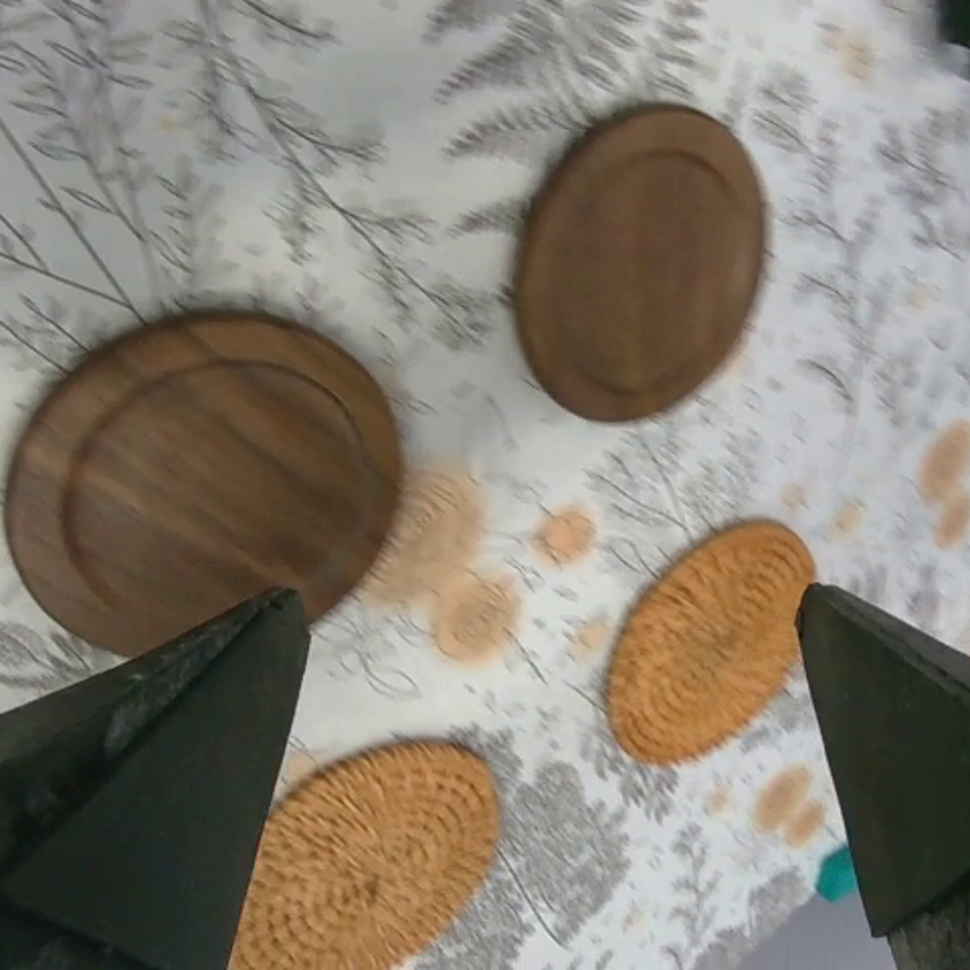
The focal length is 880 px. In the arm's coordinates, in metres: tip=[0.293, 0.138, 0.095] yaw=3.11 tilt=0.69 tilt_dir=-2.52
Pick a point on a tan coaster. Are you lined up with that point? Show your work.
Tan coaster: pixel (706, 655)
Where the gripper would land if lowered vertically: (356, 429)
Error right in the picture: about 0.129 m
Error up in the picture: about -0.126 m
Picture right, in the arm's axes = (cos(yaw), sin(yaw)) = (cos(3.11), sin(3.11)) = (-1.000, 0.032)
Picture up, in the arm's axes = (-sin(yaw), cos(yaw)) = (-0.032, -1.000)
Move = error right * picture right + error up * picture up = 0.129 * (-1.000, 0.032) + (-0.126) * (-0.032, -1.000) = (-0.125, 0.130) m
Target = tip + move = (0.293, 0.138) + (-0.125, 0.130) = (0.168, 0.268) m
Distance to move = sqrt((-0.125)^2 + 0.130^2) = 0.180 m
Lined up (within 0.02 m)? 0.180 >= 0.02, so no
